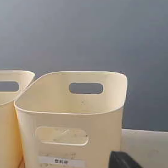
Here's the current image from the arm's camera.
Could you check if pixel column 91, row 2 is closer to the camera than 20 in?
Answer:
Nope
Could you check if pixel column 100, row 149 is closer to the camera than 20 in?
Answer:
Yep
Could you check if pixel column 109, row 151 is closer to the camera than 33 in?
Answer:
Yep
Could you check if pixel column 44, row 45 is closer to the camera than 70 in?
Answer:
Yep
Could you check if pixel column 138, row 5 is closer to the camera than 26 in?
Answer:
Nope
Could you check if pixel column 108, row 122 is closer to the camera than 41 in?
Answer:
Yep
